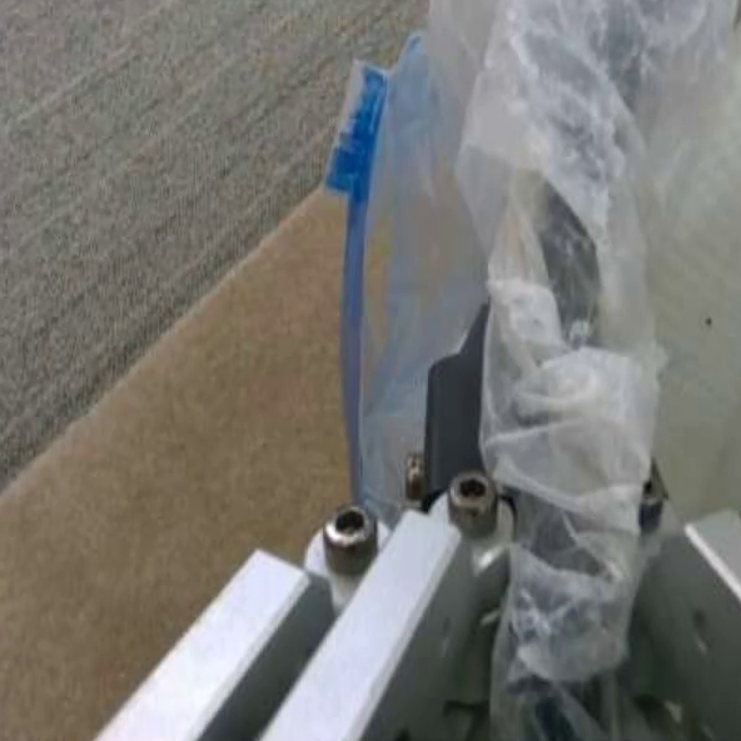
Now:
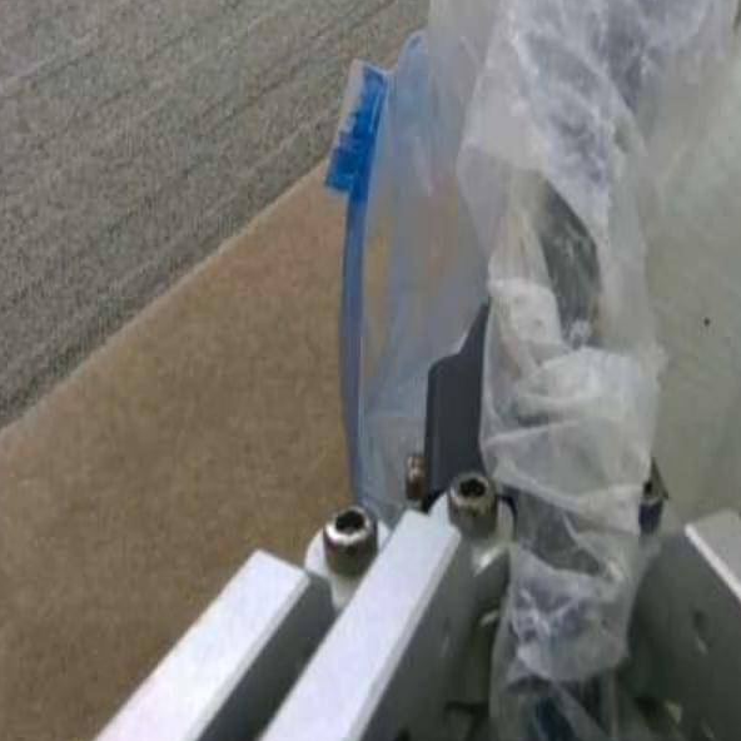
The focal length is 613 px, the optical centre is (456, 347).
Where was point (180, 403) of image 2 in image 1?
[233, 392]
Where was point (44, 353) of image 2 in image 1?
[103, 352]
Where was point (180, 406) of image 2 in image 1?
[233, 394]
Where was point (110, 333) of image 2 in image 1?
[163, 330]
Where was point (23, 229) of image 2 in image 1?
[75, 237]
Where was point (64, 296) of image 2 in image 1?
[118, 297]
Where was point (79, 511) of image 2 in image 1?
[146, 497]
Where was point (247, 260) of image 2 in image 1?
[287, 253]
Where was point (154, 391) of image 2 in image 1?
[208, 381]
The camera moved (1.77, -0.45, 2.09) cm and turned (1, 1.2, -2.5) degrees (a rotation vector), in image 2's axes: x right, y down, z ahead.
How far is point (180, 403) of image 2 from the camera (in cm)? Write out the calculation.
Same point in image 1: (233, 392)
Lens distortion: small, but non-square pixels can throw off triangulation
Estimated depth ≈ 42.7 cm
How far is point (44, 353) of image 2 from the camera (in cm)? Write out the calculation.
Same point in image 1: (103, 352)
Lens distortion: small
Without the rotation = (103, 352) rotated by (-1, -1.2, 2.5) degrees = (86, 347)
Parallax in x = 86 − 44 = 42 px
Pixels from centre = 86 − 456 = -370 px
Depth = (focal length × move right − pixels from centre × move ahead) ÷ parallax = (613 × 1.77 − (-370) × 2.09) ÷ 42 = (1085.01 − (-773.3)) ÷ 42 = 1858.31 ÷ 42 = 44.2 cm
